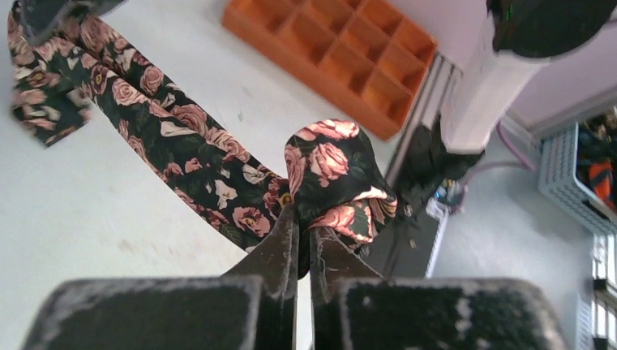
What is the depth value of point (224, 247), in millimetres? 460
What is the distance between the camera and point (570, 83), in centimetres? 70
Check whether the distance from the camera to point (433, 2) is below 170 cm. yep
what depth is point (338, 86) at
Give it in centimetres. 57
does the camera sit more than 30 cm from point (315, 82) yep
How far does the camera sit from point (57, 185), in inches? 16
